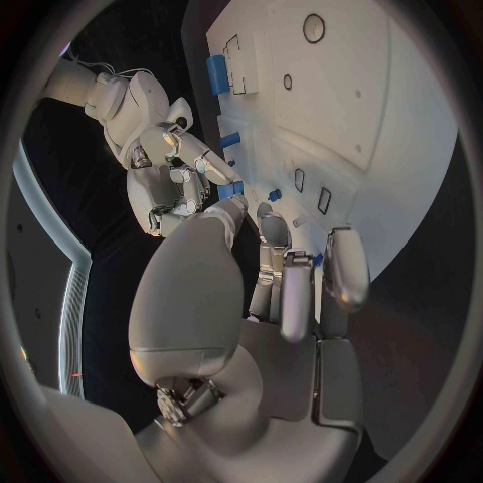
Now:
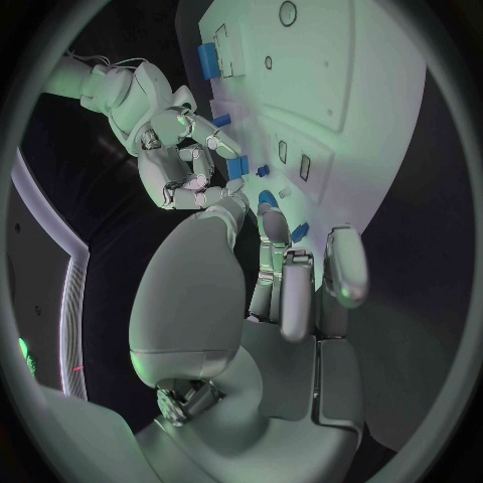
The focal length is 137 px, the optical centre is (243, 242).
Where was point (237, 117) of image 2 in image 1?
[248, 136]
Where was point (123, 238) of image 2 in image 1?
[125, 249]
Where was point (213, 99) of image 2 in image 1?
[221, 115]
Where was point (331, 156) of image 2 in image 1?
[356, 194]
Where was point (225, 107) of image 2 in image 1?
[235, 124]
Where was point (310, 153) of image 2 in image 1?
[331, 187]
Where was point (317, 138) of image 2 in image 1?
[340, 171]
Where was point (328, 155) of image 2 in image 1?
[352, 193]
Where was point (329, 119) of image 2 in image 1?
[357, 155]
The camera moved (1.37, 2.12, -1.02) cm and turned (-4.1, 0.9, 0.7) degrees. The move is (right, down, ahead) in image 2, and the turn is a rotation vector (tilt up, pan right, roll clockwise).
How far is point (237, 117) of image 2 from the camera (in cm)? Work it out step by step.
Same point in image 1: (248, 136)
Lens distortion: too large to triangulate
Depth ≈ 21.1 cm
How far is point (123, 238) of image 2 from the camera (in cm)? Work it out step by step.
Same point in image 1: (125, 249)
Lens distortion: too large to triangulate
Depth ≈ 107.2 cm
